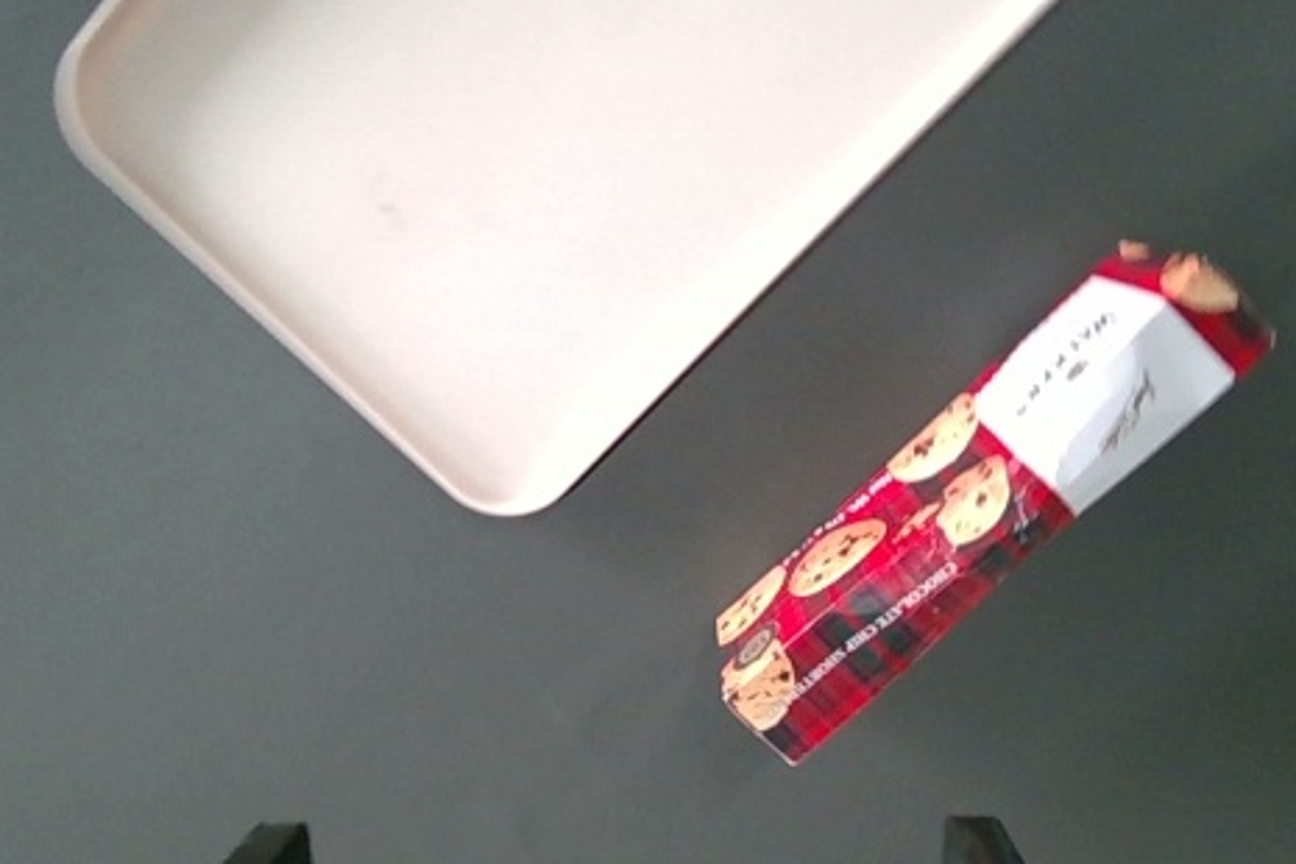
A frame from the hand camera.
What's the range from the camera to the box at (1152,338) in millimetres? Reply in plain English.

Looking through the camera, the box at (1152,338) is about 380 mm away.

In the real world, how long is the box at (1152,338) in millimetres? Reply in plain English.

In the real world, the longest dimension of the box at (1152,338) is about 240 mm.

